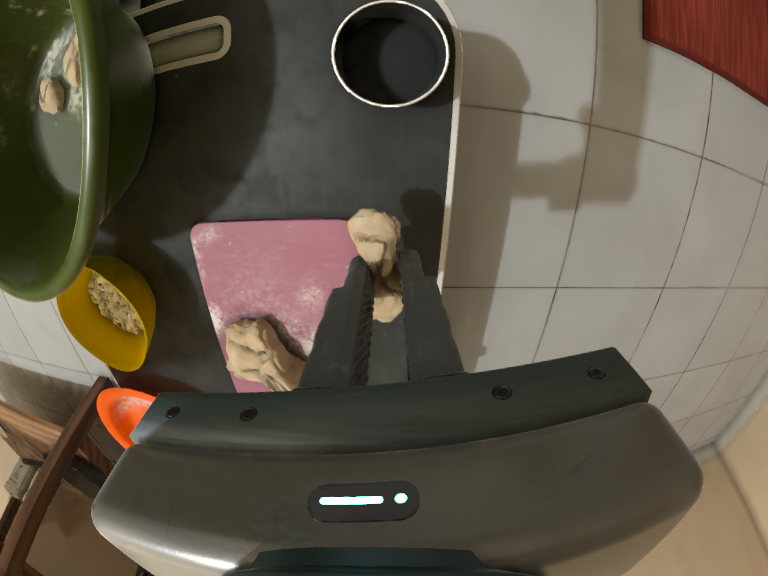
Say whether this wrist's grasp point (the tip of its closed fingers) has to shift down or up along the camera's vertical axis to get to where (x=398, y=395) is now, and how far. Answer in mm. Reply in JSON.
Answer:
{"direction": "down", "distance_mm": 34}

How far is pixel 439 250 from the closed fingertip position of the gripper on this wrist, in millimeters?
71

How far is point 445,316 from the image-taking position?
124 mm

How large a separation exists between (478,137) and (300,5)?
1.133 ft

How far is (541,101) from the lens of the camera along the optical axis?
1.372ft

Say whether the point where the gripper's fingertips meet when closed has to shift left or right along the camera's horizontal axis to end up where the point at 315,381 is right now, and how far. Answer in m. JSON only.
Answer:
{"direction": "left", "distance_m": 0.022}

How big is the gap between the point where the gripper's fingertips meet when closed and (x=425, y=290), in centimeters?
6.5

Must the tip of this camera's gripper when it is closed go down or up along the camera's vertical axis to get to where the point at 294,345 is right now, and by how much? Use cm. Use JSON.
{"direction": "down", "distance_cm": 6.3}

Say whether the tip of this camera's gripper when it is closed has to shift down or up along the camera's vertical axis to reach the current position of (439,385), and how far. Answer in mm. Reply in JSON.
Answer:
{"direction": "down", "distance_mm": 33}

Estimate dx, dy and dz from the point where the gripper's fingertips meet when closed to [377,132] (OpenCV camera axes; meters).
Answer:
(-0.006, -0.095, 0.008)

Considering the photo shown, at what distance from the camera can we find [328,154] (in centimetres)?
22.3

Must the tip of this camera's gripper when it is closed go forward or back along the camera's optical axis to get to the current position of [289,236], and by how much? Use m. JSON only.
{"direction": "forward", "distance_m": 0.041}

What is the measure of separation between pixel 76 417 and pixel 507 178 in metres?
1.118

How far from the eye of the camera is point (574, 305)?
60.8 cm

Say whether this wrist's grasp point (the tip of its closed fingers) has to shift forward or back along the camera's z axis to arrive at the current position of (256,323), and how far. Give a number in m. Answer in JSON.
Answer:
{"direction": "forward", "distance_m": 0.064}

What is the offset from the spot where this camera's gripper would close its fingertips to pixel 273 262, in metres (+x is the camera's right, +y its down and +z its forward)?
(-0.088, -0.010, 0.052)

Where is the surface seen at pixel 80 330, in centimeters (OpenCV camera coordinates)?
(-30.8, 4.3, 25.1)

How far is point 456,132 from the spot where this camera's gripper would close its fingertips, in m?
0.108

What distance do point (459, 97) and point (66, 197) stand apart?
352 mm

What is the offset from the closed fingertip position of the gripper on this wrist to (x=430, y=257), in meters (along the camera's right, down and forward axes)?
(0.035, -0.013, 0.058)
